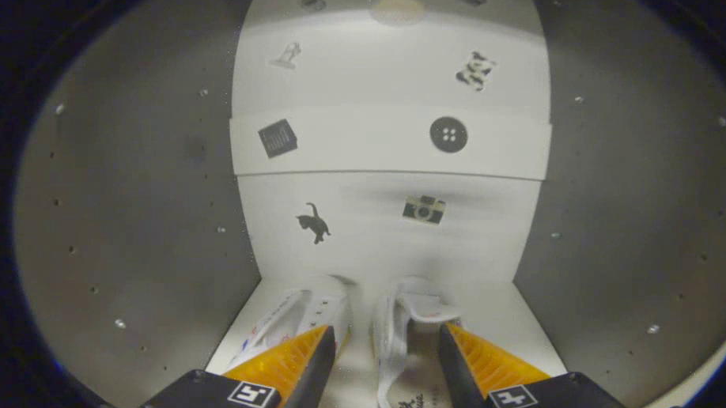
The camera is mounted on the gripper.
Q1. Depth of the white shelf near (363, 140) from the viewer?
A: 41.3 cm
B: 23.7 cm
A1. B

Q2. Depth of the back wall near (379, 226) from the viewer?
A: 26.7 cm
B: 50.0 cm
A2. A

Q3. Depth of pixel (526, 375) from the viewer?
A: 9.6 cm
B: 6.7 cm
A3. B

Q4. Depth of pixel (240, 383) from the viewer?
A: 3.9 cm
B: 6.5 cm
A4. B

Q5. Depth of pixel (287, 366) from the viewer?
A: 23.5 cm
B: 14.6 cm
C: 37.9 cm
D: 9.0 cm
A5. D

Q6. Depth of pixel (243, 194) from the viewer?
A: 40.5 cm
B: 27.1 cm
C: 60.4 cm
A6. B

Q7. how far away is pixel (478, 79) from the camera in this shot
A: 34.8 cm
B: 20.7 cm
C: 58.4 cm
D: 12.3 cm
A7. B

